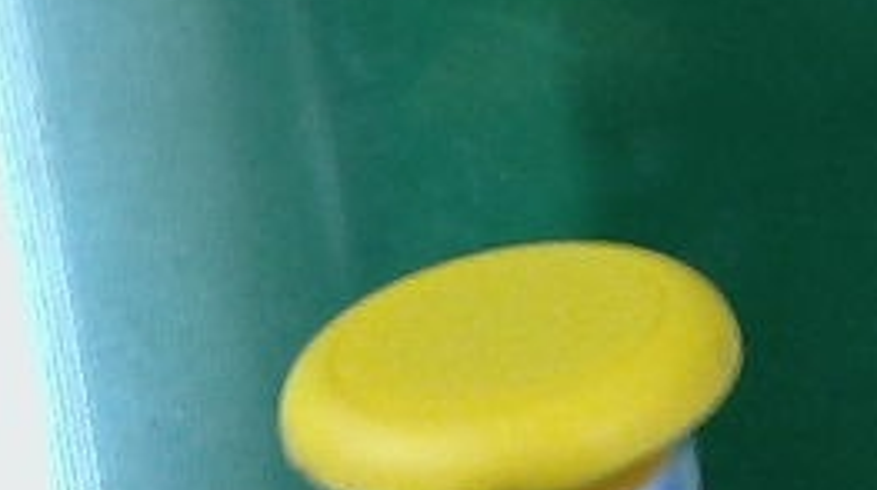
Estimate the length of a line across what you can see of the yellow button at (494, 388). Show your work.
Physical size ~ 4.2 cm
Edge pixels: (285, 388), (728, 388)
Size in the image = 728 - 285 = 443 px
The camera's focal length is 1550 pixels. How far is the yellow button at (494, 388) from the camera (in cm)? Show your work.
Depth = focal length * physical size / size in the image = 1550 * 4.2 / 443 = 14.7 cm
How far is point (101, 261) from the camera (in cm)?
18.7
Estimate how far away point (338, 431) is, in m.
0.14
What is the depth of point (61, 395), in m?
0.19
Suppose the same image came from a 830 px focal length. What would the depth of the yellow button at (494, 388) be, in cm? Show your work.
Depth = focal length * physical size / size in the image = 830 * 4.2 / 443 = 7.9 cm
